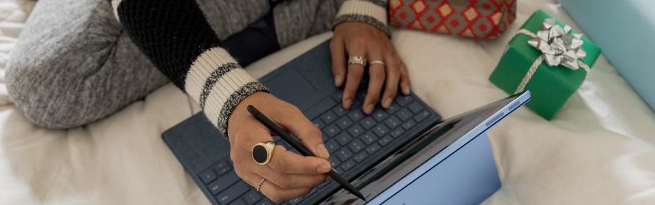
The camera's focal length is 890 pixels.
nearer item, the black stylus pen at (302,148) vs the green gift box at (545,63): black stylus pen
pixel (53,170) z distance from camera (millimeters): 929
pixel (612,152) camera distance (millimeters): 889
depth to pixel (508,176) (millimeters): 916
